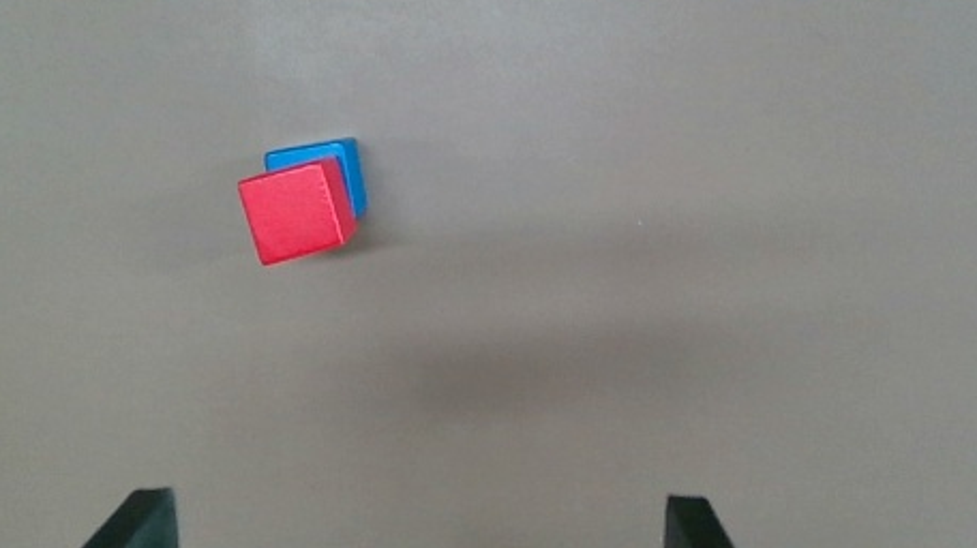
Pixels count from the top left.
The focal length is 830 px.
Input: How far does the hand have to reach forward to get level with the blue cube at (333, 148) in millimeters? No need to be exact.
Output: about 352 millimeters
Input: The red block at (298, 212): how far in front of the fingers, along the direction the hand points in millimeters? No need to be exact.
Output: about 297 millimeters
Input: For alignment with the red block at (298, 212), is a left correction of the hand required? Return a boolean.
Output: true
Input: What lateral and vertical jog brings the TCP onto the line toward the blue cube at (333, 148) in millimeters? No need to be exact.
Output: 77 millimeters to the left, then 58 millimeters up
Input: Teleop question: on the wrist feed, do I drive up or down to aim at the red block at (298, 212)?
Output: up
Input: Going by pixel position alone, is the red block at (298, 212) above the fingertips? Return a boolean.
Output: true
